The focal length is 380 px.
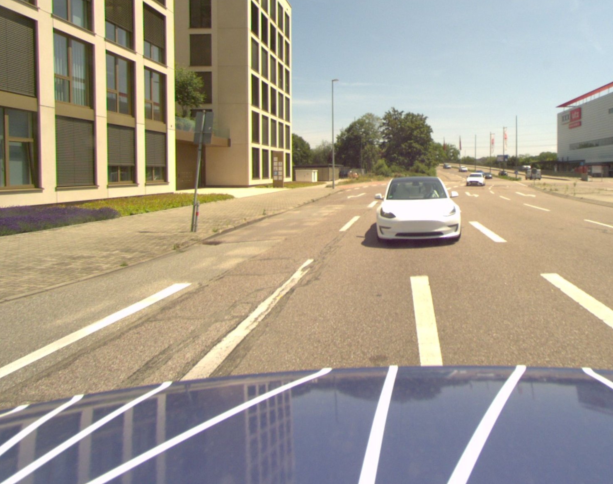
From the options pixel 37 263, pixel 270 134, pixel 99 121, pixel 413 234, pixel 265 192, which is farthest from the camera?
pixel 270 134

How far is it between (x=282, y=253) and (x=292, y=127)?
1696 inches

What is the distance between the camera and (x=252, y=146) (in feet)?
121

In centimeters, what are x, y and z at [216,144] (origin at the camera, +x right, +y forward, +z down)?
(-723, 3392, -848)

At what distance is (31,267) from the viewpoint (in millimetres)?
8989

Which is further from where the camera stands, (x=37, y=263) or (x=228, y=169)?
(x=228, y=169)

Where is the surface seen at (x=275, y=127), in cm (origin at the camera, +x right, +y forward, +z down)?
(-311, 4323, -1297)

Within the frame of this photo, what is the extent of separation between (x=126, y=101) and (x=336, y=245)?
71.6 ft

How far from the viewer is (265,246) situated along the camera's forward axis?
10065 mm

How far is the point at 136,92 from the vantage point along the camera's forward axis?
71.1 ft

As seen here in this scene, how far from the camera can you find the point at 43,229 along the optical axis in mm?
12391

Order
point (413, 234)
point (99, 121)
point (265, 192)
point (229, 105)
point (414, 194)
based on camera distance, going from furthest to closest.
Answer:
point (229, 105)
point (265, 192)
point (99, 121)
point (414, 194)
point (413, 234)

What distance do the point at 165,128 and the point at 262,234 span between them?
50.8ft

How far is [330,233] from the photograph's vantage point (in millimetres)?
11035

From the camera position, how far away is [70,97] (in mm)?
18258

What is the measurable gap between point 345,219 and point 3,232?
30.0 feet

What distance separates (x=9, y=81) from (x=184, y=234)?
9.77 m

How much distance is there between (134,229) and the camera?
13.4 m

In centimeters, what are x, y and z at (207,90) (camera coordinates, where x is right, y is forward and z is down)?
(-881, 3650, -1424)

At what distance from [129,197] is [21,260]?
13.1 meters

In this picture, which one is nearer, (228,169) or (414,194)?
(414,194)

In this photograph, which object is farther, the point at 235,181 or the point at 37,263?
the point at 235,181

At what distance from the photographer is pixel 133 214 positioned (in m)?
16.5
